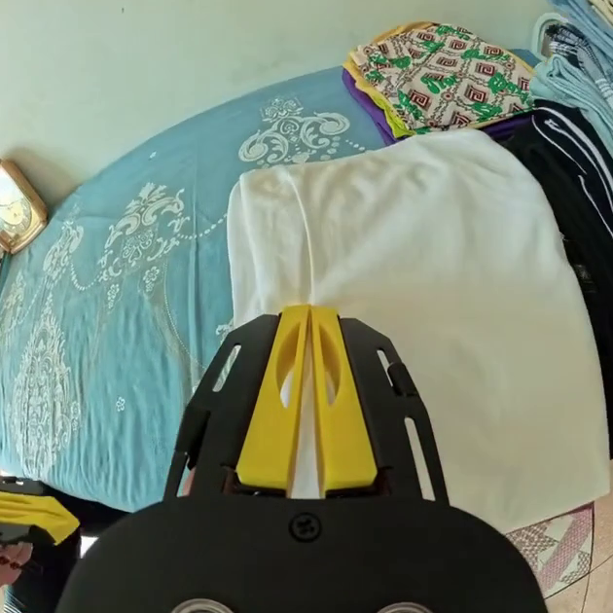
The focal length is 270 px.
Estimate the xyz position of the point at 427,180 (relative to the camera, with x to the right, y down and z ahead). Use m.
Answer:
(0.112, -0.117, 0.225)

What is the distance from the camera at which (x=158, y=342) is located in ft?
1.288

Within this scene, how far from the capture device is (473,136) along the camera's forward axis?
238mm

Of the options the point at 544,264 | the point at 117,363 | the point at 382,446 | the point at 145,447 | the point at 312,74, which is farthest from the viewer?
the point at 312,74

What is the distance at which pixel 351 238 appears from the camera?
0.681 ft

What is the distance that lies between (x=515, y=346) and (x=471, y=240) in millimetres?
90

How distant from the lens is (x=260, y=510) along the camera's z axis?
0.046 metres

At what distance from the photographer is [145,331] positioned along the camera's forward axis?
1.344ft

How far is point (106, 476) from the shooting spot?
31.9 cm

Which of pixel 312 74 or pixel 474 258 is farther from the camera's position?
pixel 312 74

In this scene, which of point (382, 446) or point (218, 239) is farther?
point (218, 239)

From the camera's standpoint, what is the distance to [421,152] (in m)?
0.246

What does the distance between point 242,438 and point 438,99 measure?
52.9 cm

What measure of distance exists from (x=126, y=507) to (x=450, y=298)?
0.507 meters

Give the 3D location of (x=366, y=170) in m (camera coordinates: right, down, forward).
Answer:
(0.056, -0.127, 0.237)

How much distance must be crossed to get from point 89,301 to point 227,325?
392mm

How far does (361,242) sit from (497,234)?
11.9cm

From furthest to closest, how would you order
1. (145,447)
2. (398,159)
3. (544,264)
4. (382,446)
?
(145,447) → (398,159) → (544,264) → (382,446)

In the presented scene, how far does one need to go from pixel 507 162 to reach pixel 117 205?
812 millimetres

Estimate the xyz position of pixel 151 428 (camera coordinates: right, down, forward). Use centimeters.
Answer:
(-22.5, 17.4, 33.5)

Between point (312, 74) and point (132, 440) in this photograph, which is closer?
point (132, 440)

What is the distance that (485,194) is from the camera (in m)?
0.208

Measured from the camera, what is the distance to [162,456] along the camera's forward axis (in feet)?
1.020
